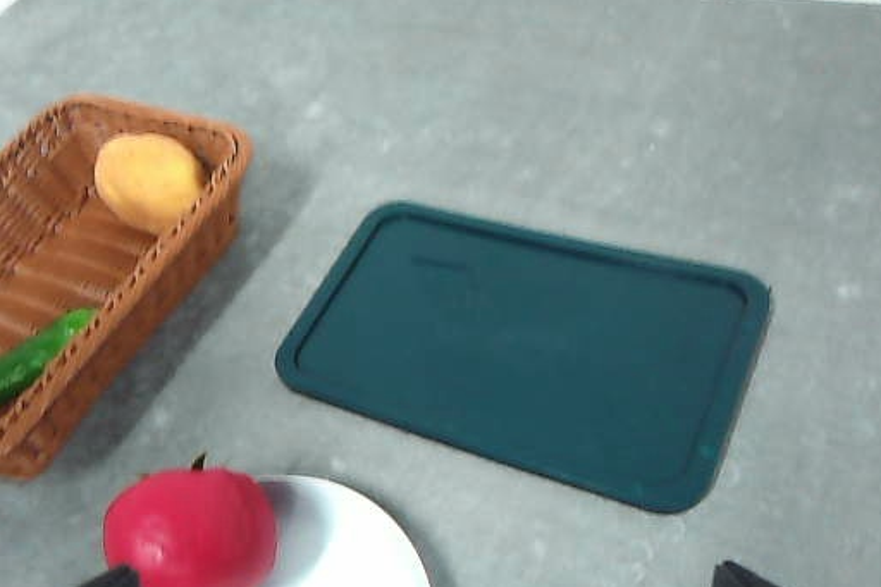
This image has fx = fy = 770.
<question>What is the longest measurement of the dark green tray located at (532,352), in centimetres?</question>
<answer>Roughly 26.8 cm.</answer>
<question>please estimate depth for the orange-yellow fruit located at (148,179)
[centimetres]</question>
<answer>The orange-yellow fruit located at (148,179) sits about 50.6 cm away.</answer>
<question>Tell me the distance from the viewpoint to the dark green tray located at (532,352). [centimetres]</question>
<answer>It's 45.6 cm away.</answer>
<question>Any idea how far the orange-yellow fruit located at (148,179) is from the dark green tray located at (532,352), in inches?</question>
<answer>That's roughly 10.8 in.</answer>
